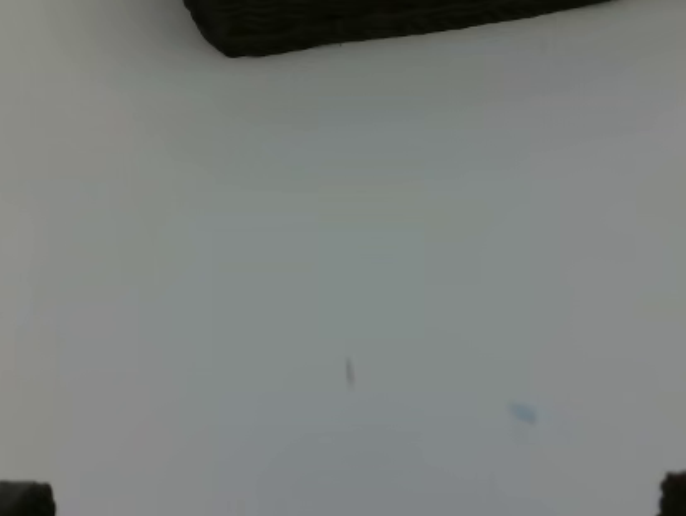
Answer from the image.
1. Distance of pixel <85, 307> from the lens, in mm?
approximately 459 millimetres
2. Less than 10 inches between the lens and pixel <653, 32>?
nope
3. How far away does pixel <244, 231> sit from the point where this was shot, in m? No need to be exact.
approximately 0.49 metres
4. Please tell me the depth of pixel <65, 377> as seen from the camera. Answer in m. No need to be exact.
approximately 0.44 metres
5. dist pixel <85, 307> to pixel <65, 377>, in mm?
approximately 37 millimetres
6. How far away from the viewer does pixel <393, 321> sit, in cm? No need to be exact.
approximately 46 centimetres
